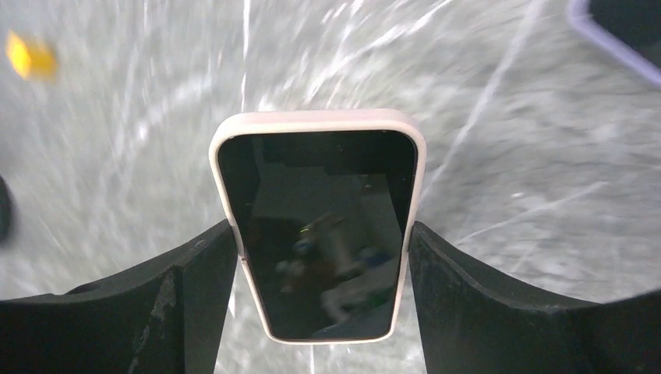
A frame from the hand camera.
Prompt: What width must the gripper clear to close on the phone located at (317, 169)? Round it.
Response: Roughly 0.07 m.

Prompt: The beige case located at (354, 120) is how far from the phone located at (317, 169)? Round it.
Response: Roughly 0.02 m.

